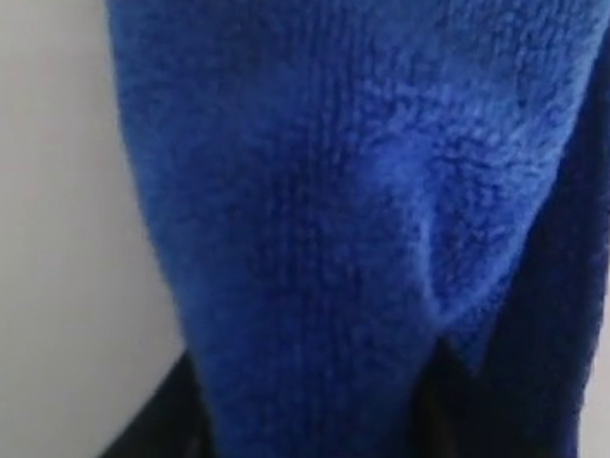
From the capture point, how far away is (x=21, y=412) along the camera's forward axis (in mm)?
139

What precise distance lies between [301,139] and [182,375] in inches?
1.29

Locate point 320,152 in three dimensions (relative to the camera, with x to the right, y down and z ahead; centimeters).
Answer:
(0.2, -0.8, 9.4)

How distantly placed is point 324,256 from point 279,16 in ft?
0.093

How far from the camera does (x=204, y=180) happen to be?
0.317 ft

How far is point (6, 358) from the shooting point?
5.42 inches

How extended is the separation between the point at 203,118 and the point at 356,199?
0.80 inches

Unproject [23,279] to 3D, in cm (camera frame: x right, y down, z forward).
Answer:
(-4.4, 0.8, 13.6)

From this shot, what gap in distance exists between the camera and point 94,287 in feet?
0.453

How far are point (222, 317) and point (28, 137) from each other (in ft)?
0.188

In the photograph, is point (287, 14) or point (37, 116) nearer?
point (287, 14)

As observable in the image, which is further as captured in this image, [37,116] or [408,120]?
[37,116]

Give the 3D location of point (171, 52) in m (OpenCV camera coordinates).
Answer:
(-0.016, -0.021, 0.100)

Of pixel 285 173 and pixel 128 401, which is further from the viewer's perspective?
pixel 128 401

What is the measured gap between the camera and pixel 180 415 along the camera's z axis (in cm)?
9.6

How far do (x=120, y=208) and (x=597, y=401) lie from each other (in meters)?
0.091

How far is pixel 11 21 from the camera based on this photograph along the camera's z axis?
130 millimetres

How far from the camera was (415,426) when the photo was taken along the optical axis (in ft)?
0.336

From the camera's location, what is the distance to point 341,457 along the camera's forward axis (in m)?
0.090

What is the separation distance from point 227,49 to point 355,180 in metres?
0.022

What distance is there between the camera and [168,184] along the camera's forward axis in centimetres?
9.9
